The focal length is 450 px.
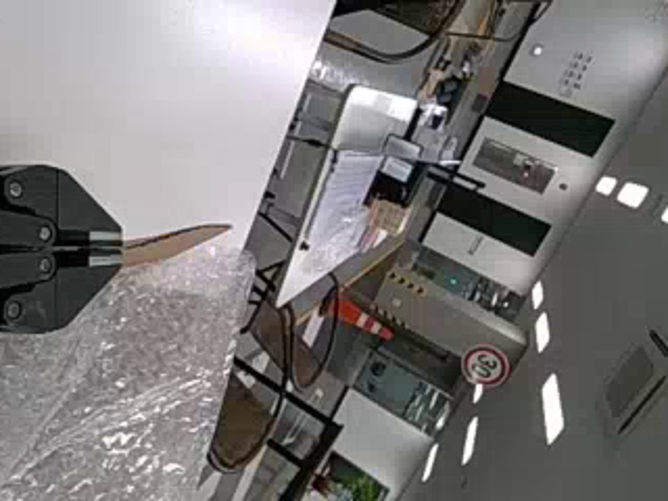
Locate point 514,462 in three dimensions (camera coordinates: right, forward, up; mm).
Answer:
(2107, 5431, -2492)

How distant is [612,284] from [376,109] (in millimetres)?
5337

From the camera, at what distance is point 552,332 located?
675.0cm

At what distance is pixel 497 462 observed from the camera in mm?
5964

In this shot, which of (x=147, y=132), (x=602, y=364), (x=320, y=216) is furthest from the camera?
(x=602, y=364)

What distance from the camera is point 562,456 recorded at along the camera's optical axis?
431.6 centimetres

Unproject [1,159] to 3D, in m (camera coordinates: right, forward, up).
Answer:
(-0.209, 0.267, 0.057)

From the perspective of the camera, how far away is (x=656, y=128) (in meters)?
7.240

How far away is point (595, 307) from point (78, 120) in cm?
625.4

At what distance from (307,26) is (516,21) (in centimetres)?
971.6

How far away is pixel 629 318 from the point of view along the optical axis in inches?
178.55

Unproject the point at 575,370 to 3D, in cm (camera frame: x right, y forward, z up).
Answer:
(263.1, 511.8, -131.9)

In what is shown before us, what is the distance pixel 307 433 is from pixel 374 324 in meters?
3.355

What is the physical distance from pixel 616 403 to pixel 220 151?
432.3cm

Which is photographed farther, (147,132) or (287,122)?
(287,122)

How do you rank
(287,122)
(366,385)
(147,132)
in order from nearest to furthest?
(147,132) → (287,122) → (366,385)

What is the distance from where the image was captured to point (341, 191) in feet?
3.831

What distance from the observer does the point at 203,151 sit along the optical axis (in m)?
0.436

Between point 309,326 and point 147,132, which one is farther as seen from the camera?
point 309,326

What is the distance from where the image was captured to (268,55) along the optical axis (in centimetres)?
45.1

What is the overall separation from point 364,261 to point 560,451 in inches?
126.69

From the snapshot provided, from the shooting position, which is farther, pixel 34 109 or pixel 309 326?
pixel 309 326

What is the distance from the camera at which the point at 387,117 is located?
4.188ft
